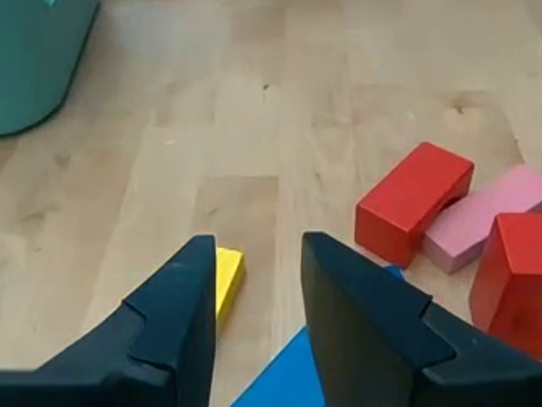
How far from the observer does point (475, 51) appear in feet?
1.335

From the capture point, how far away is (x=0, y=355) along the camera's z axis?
10.10 inches

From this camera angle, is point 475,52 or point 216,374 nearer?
point 216,374

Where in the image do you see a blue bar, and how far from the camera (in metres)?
[271, 402], 0.224 metres

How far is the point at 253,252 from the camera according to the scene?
293 mm

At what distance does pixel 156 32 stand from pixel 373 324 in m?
0.439

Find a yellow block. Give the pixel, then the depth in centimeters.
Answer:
[228,273], 26.7 centimeters

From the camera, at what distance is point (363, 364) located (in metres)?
0.082

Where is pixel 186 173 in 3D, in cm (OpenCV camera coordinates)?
(-5.4, -1.9, 33.9)

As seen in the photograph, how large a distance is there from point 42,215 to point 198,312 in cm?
27.9

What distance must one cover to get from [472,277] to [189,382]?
23.3cm

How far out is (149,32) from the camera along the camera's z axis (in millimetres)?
465

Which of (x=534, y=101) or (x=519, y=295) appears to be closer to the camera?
(x=519, y=295)

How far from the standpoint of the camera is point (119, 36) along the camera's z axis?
464 millimetres

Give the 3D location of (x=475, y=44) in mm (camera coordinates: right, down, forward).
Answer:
(149, -118, 412)

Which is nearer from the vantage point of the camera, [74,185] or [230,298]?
[230,298]

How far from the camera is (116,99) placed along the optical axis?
1.306 feet

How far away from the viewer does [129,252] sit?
297 millimetres

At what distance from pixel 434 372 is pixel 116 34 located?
18.37 inches
